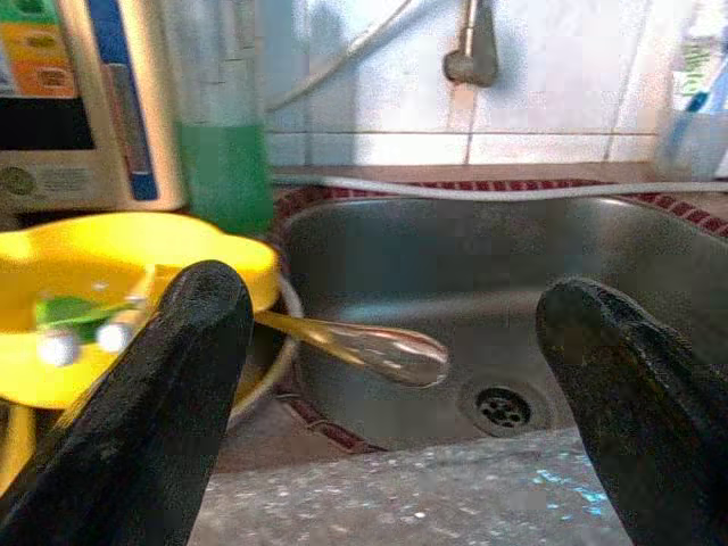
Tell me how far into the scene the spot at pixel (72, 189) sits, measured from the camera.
It's about 31.3 cm away.
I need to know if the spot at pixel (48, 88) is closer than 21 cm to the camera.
No
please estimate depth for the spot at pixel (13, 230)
About 30.6 cm.
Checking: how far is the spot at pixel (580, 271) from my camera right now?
The spot at pixel (580, 271) sits about 53.4 cm away.
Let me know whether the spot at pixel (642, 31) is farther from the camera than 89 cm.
No
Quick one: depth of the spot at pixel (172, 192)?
About 33.0 cm.
